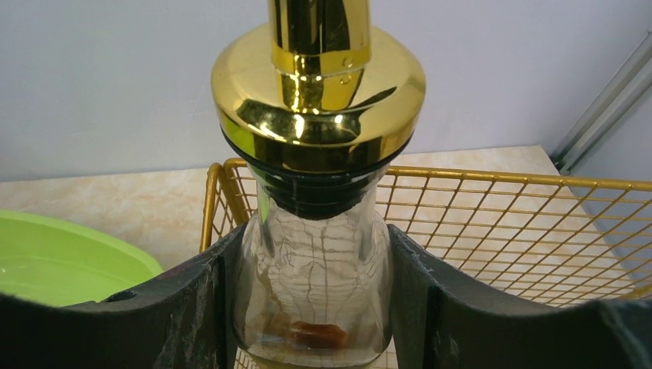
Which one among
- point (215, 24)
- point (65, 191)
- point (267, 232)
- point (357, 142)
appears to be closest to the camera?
point (357, 142)

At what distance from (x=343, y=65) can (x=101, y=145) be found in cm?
42.6

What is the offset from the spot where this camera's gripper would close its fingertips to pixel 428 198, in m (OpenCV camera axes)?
(0.132, -0.006, 0.266)

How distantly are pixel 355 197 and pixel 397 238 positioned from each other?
0.040 metres

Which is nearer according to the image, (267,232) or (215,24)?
(267,232)

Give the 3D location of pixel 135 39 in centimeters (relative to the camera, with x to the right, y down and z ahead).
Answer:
(-17.6, -13.6, 30.3)

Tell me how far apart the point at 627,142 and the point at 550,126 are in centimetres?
8.3

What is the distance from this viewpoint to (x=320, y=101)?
0.242 feet

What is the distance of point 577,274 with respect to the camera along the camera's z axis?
357 millimetres

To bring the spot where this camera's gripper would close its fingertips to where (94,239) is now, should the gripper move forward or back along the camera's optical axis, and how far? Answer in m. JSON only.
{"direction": "forward", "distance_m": 0.139}

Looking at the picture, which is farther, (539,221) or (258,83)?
(539,221)

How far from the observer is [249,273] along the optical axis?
110 millimetres

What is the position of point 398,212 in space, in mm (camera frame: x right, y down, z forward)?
(87, 31, 399)

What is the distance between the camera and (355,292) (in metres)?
0.108

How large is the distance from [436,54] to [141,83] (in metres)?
0.306

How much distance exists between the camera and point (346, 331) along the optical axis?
110 mm

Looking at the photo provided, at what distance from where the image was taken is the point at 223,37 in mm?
310

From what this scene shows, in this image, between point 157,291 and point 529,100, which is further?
point 529,100

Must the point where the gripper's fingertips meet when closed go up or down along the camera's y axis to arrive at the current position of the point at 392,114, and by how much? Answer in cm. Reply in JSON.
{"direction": "up", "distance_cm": 3.7}

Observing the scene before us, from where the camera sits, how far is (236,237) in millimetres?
124

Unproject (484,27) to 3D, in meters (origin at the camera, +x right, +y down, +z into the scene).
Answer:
(0.156, -0.157, 0.325)

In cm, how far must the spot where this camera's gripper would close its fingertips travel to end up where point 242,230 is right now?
3.4

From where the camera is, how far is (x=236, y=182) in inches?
5.86

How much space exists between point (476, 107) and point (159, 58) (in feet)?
1.176

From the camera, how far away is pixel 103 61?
317mm

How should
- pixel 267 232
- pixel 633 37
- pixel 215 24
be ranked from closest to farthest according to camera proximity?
1. pixel 267 232
2. pixel 215 24
3. pixel 633 37

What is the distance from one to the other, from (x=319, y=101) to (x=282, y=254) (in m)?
0.050
